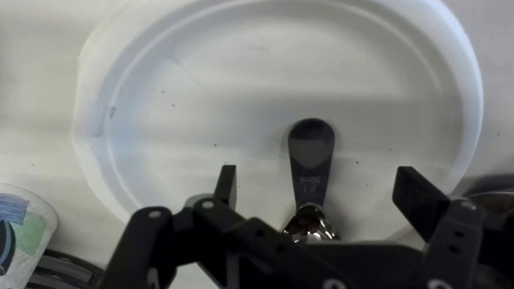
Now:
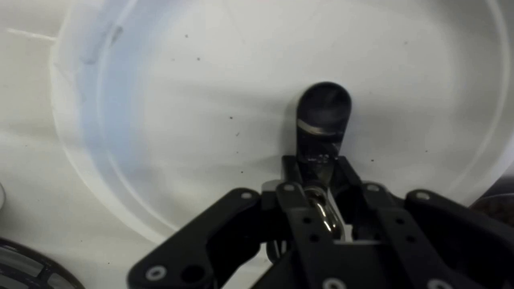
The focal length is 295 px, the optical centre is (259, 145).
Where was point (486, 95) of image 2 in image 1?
[446, 109]
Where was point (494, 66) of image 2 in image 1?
[447, 85]
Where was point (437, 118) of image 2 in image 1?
[406, 131]
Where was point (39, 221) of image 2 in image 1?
[85, 237]
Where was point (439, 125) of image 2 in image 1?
[410, 137]
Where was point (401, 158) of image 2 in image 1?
[381, 167]
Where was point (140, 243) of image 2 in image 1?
hidden
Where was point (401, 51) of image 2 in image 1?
[362, 80]
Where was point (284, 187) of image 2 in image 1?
on the gripper
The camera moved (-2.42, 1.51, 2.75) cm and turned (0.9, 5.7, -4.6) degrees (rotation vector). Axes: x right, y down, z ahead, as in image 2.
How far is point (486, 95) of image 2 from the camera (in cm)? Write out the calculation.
Same point in image 1: (446, 109)
Lens distortion: small
Without the rotation = (446, 109) rotated by (-0.9, -5.7, 4.6) degrees = (409, 129)
Parallax in x = 409 − 486 = -77 px
Pixels from centre = 409 − 259 = 150 px
Depth = (focal length × move right − pixels from centre × move ahead) / parallax = (295 × (-2.42) − 150 × 2.75) / (-77) = (-713.9 − 412.5) / (-77) = -1126.4 / (-77) = 14.6 cm
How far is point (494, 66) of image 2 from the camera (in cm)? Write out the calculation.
Same point in image 1: (447, 85)
Lens distortion: small
Without the rotation = (447, 85) rotated by (-0.9, -5.7, 4.6) degrees = (411, 106)
Parallax in x = 411 − 494 = -83 px
Pixels from centre = 411 − 259 = 152 px
Depth = (focal length × move right − pixels from centre × move ahead) / parallax = (295 × (-2.42) − 152 × 2.75) / (-83) = (-713.9 − 418) / (-83) = -1131.9 / (-83) = 13.6 cm
